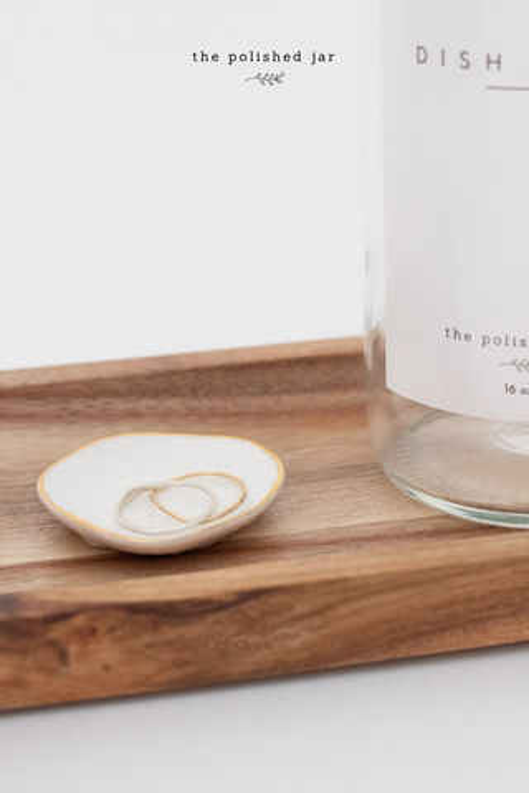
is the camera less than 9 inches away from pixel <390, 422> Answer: no
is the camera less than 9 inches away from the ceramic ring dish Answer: no
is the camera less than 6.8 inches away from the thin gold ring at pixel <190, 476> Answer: no
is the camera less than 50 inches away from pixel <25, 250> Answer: yes
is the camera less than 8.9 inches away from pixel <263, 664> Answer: no
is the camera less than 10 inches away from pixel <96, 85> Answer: no
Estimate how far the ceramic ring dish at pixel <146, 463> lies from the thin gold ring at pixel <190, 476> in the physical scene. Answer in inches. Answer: about 0.5 inches
